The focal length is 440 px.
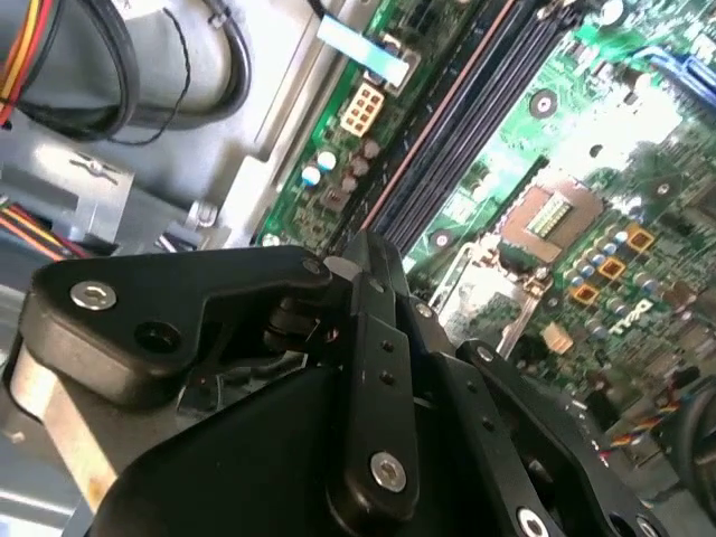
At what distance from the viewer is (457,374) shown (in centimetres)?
9.3

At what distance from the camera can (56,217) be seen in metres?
0.166

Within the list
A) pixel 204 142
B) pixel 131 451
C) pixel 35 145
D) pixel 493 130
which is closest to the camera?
pixel 131 451

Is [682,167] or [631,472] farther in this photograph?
[631,472]

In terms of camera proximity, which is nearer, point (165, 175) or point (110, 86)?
point (110, 86)

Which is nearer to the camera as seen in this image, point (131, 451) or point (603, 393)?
point (131, 451)

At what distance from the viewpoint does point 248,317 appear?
0.099 m

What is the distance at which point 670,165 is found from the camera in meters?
0.201

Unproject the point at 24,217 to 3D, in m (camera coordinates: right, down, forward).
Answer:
(-0.146, -0.022, 0.192)

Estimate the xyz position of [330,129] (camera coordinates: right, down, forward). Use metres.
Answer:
(-0.012, -0.060, 0.192)

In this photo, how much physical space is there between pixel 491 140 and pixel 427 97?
4.0 centimetres

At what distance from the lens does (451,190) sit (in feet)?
0.662

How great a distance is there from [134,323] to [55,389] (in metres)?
0.015

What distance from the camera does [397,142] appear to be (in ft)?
0.598

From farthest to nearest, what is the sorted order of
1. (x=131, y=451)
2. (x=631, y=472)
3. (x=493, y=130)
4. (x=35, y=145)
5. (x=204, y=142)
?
(x=631, y=472) → (x=204, y=142) → (x=493, y=130) → (x=35, y=145) → (x=131, y=451)

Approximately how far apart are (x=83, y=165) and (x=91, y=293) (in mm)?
112

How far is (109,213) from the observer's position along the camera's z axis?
0.166 metres

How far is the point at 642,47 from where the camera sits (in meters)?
0.174

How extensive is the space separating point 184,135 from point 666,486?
0.970 ft

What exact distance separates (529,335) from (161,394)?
22.5cm

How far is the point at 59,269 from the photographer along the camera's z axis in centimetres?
6.9

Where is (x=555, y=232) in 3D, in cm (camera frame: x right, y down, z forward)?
(9.7, -1.7, 21.6)

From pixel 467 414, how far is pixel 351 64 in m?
0.149
